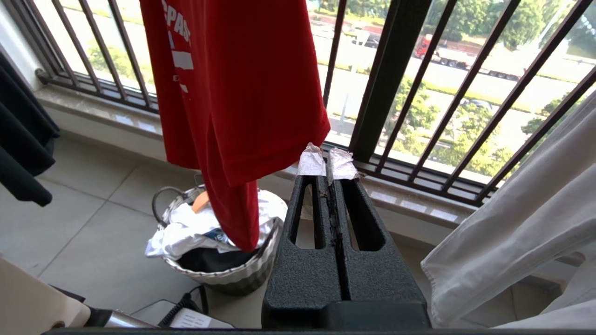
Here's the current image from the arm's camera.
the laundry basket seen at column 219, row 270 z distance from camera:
89.9 centimeters
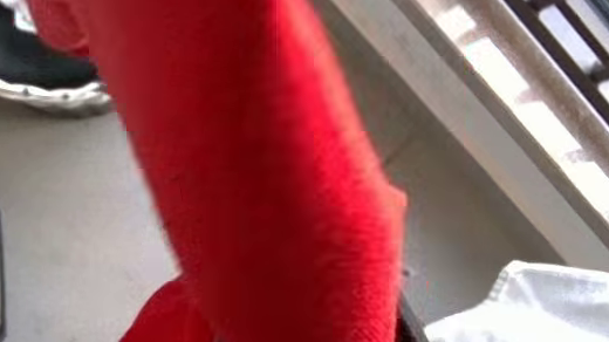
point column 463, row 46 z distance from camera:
105.7 centimeters
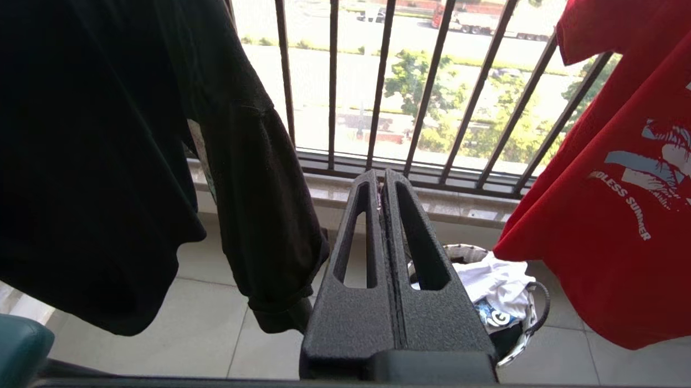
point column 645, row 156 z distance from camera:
43.2 centimeters
